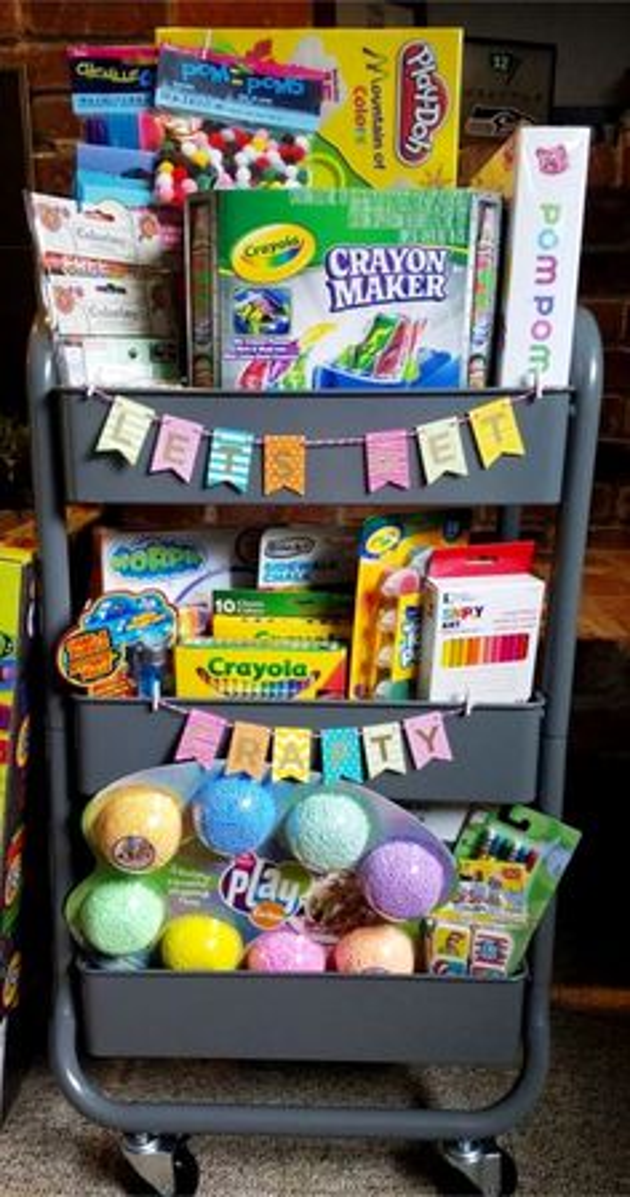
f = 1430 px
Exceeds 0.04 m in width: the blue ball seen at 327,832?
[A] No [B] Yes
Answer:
B
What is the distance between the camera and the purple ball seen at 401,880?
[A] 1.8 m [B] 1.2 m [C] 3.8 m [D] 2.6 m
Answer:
B
